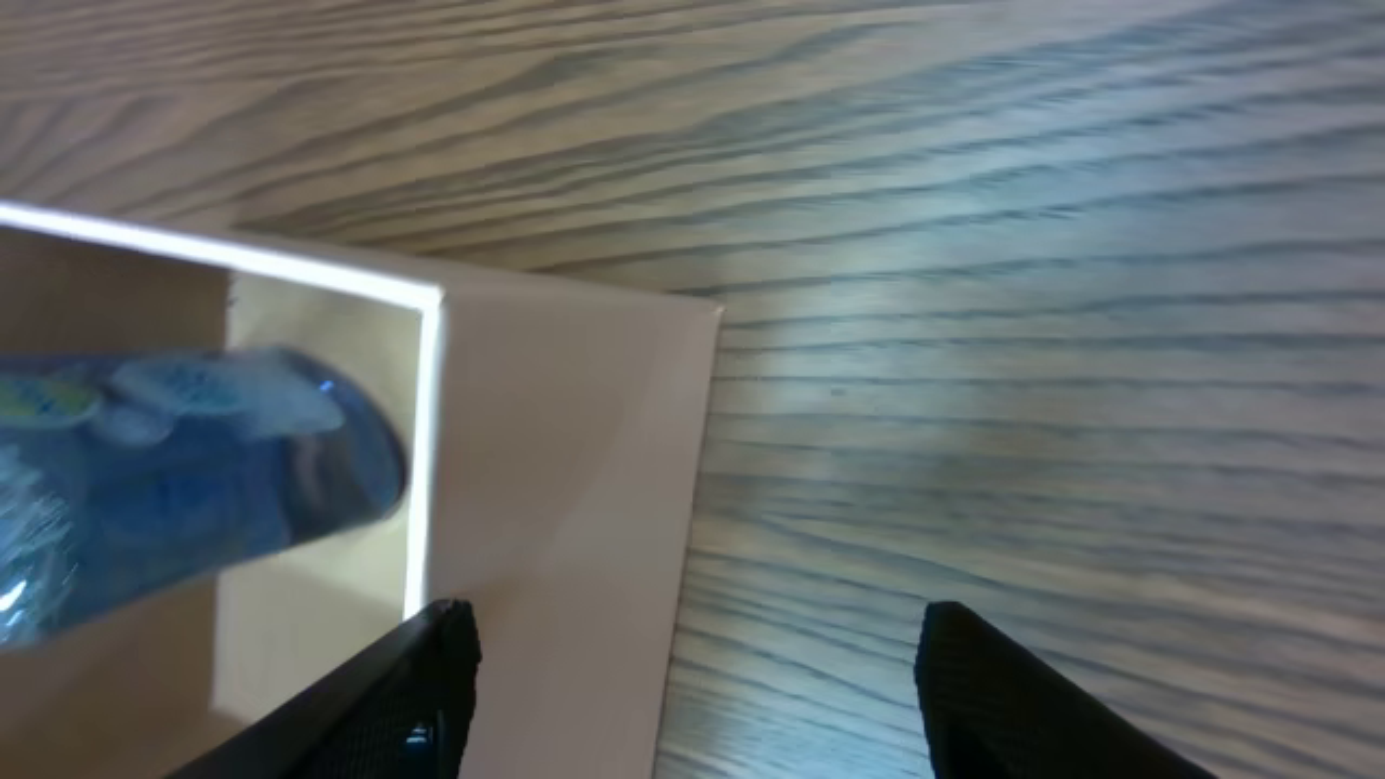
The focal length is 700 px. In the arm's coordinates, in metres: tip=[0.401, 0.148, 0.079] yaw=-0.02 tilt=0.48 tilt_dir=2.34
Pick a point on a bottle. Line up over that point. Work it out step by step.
Bottle: at (189, 461)
Going straight down, the gripper lands at: (811, 492)
Gap right in the image ~ -0.135 m
Gap up in the image ~ 0.009 m
Image right, in the arm's axes = (cos(yaw), sin(yaw)) = (cos(-0.02), sin(-0.02)) = (1.000, -0.020)
Image up, in the arm's axes = (-sin(yaw), cos(yaw)) = (0.020, 1.000)
Move = gap right * image right + gap up * image up = -0.135 * (1.000, -0.020) + 0.009 * (0.020, 1.000) = (-0.135, 0.012) m
Target = tip + move = (0.401, 0.148) + (-0.135, 0.012) = (0.266, 0.160) m
Distance to move = sqrt((-0.135)**2 + 0.012**2) = 0.136 m
Lined up before moving (within 0.02 m)? 0.136 >= 0.02, so no
